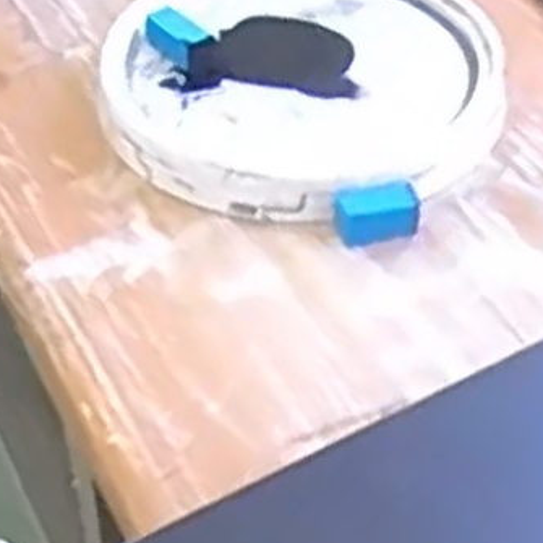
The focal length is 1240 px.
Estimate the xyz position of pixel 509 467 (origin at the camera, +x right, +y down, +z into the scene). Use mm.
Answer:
(123, 102, 670)

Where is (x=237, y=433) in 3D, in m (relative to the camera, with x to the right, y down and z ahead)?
(-0.021, 0.095, 0.738)

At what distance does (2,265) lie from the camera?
0.844 meters

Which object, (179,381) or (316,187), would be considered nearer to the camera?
(179,381)

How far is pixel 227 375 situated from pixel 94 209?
18.1 centimetres

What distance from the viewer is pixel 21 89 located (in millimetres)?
971

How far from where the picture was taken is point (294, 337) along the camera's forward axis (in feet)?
2.582

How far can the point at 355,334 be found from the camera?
79.7 cm

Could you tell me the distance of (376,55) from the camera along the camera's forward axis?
3.178 ft

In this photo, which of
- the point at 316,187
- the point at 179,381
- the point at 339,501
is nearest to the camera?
the point at 339,501

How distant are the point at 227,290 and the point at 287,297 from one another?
0.129 feet

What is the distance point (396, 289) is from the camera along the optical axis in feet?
2.723

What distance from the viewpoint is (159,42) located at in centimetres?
96.1

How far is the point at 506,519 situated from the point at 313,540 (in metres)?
0.104

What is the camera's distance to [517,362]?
2.362 feet

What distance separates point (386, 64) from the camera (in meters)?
0.962

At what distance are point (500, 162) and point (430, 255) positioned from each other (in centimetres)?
10.6

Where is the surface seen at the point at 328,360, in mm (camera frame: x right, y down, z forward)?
(34, 55, 776)

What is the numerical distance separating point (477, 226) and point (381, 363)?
146 millimetres

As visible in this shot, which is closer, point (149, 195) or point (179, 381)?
point (179, 381)

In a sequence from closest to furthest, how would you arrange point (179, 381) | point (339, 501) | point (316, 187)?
point (339, 501)
point (179, 381)
point (316, 187)
